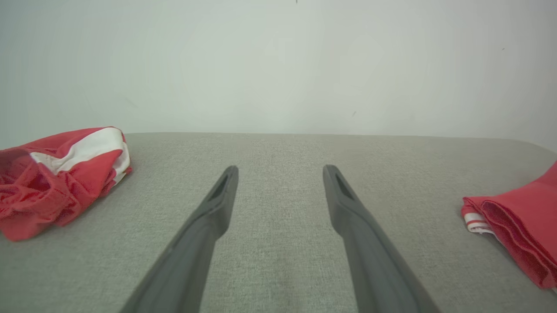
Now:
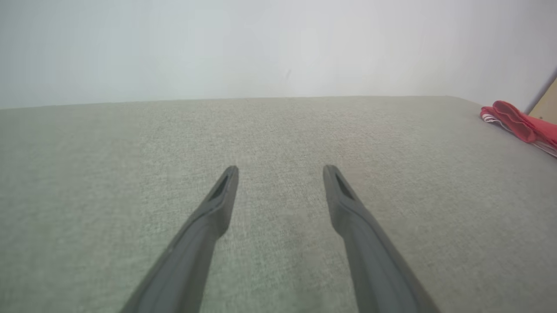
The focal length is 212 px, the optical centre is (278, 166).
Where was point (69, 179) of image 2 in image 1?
hidden
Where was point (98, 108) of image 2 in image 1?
[229, 139]
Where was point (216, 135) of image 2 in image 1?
[311, 165]
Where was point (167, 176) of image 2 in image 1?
[286, 188]
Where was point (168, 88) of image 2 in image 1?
[260, 123]
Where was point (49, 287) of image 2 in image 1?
[238, 238]
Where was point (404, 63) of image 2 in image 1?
[469, 107]
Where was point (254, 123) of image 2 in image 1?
[335, 157]
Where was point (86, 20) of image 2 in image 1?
[216, 76]
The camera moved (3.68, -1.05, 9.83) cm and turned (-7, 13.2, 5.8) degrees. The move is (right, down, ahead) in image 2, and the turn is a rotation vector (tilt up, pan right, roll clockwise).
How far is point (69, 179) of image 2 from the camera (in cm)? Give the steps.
In image 1: hidden, so can't triangulate
Estimated depth ≈ 15.1 cm
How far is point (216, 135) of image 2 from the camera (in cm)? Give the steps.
In image 1: (311, 165)
Lens distortion: small
Corrected for the turn = (311, 165) rotated by (7, -13.2, -5.8) degrees = (260, 138)
Shift in x = 260 − 216 = 44 px
Pixels from centre = 260 − 278 = -18 px
Depth = (focal length × move right − pixels from centre × move ahead) ÷ shift = (212 × 3.68 − (-18) × 9.83) ÷ 44 = (780.16 − (-176.94)) ÷ 44 = 957.1 ÷ 44 = 21.8 cm
